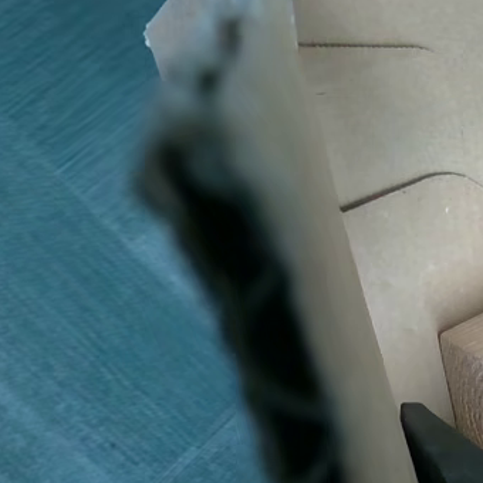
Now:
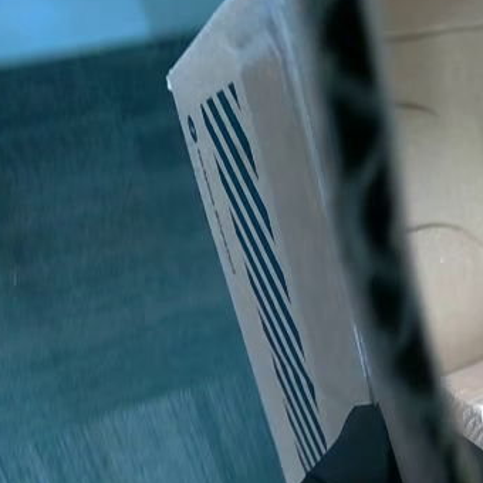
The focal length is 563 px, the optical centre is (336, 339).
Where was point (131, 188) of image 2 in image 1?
out of view
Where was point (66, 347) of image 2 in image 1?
out of view
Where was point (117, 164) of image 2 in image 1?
out of view
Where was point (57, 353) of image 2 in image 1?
out of view
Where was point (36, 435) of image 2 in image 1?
out of view
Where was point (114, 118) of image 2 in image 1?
out of view
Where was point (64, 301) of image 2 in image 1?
out of view
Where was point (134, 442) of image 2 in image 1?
out of view
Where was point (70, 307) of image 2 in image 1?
out of view
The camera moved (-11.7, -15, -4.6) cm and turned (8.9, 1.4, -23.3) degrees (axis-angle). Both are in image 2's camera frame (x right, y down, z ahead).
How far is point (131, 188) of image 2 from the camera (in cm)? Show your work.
Match in image 1: out of view, so can't triangulate
Depth ≈ 32.1 cm
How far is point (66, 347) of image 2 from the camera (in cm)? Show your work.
Match in image 1: out of view, so can't triangulate
Depth ≈ 31.8 cm
